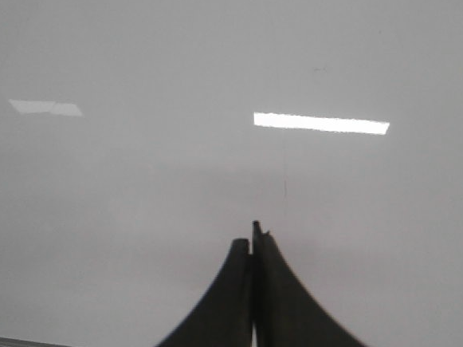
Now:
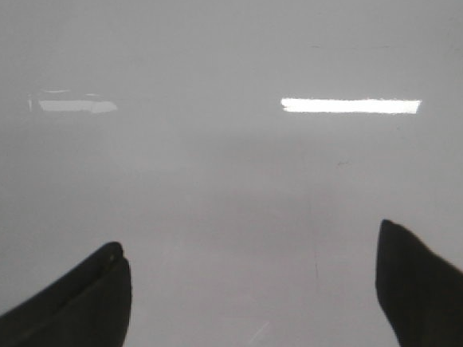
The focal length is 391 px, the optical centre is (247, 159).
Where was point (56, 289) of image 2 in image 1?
on the gripper
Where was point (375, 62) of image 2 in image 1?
out of view
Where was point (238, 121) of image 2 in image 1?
[206, 19]
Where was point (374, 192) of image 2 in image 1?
[352, 100]
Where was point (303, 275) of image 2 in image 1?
[270, 193]
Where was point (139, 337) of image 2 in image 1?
[77, 268]
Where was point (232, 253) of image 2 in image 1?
[191, 168]
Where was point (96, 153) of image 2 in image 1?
[41, 52]
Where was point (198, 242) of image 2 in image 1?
[153, 156]
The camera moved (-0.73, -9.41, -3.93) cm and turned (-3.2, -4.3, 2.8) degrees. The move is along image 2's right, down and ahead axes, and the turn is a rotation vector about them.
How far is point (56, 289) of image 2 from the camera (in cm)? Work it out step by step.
Same point in image 1: it moves with the camera, so can't triangulate
Depth: about 8.7 cm
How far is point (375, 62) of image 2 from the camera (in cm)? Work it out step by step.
Same point in image 1: out of view, so can't triangulate
Depth: about 32.3 cm
